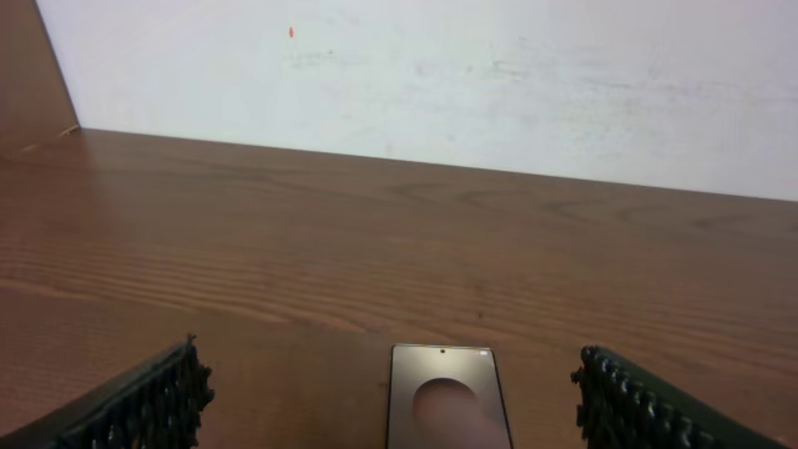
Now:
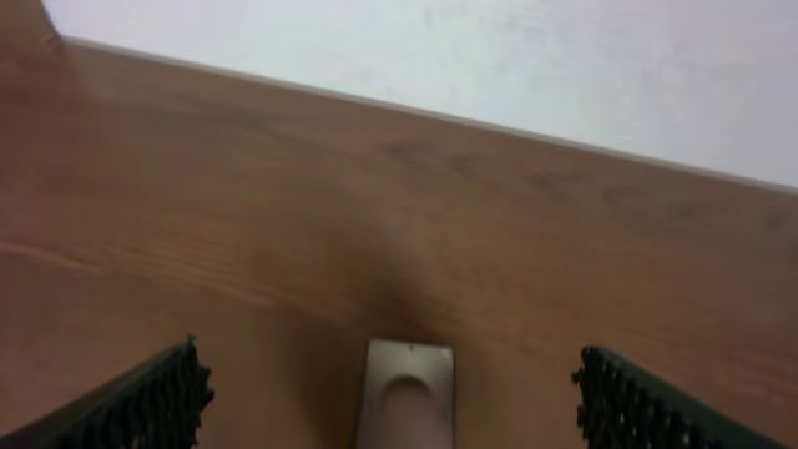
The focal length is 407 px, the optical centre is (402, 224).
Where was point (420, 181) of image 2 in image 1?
[428, 212]
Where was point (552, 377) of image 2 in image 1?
hidden
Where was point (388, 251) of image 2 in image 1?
[402, 268]
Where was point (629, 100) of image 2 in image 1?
[617, 128]
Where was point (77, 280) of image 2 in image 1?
[61, 306]
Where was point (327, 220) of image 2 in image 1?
[335, 246]
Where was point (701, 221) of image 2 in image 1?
[724, 230]
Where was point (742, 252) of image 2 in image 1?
[780, 252]
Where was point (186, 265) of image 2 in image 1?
[183, 289]
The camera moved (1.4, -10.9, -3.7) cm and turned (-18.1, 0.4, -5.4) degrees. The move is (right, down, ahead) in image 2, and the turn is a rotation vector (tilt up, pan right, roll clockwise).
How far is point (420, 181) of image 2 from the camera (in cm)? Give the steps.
Same point in image 1: (428, 212)
Lens distortion: small
With the camera's turn undone = (428, 212) rotated by (18.1, -0.4, 5.4) degrees = (434, 80)
Shift in y = 80 - 181 = -101 px
Pixels from centre = 80 - 224 = -144 px
Depth = (focal length * move down - pixels from centre * move ahead) / shift = (407 * (-10.9) - (-144) * (-3.7)) / (-101) = (-4436.3 - 532.8) / (-101) = -4969.1 / (-101) = 49.2 cm
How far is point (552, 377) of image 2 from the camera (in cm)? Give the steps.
Same point in image 1: hidden, so can't triangulate
Depth by eye ~ 36.0 cm
